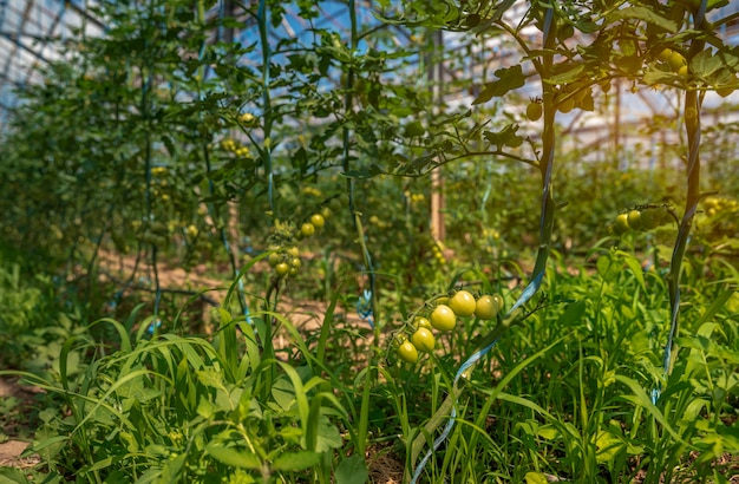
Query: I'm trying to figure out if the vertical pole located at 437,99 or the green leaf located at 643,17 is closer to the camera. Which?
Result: the green leaf
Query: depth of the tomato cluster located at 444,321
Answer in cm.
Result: 124 centimetres
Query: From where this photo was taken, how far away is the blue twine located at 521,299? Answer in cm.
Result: 129 centimetres
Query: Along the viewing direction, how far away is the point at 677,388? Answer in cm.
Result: 134 centimetres
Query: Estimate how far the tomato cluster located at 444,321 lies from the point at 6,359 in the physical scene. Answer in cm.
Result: 219 centimetres
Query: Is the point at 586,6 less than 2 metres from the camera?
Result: yes
